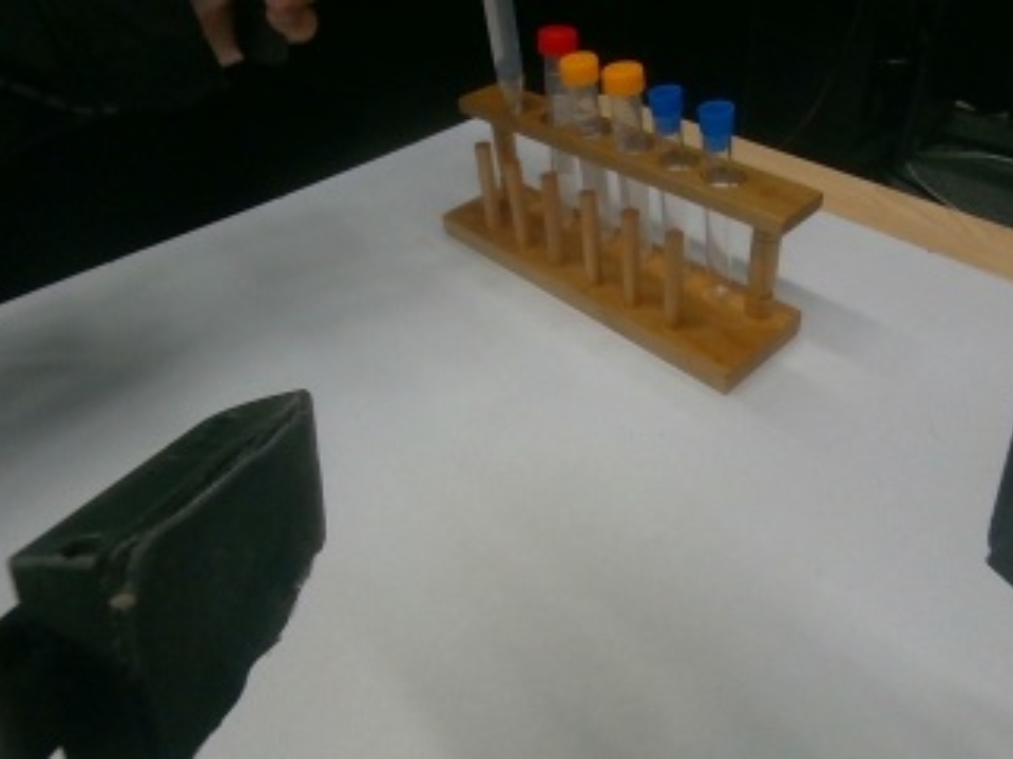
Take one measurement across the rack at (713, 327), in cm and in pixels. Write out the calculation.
Physical size: about 9.4 cm
Edge pixels: (593, 317), (650, 152)
Apparent size = sqrt((650 - 593)^2 + (317 - 152)^2) = 175 px
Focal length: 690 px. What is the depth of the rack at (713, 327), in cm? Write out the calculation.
Distance from the camera = focal length * physical size / apparent size = 690 * 9.4 / 175 = 37.1 cm
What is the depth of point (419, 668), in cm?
25.2
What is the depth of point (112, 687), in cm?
5.4
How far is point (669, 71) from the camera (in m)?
1.487
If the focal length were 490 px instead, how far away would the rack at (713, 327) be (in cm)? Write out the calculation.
Distance from the camera = focal length * physical size / apparent size = 490 * 9.4 / 175 = 26.3 cm
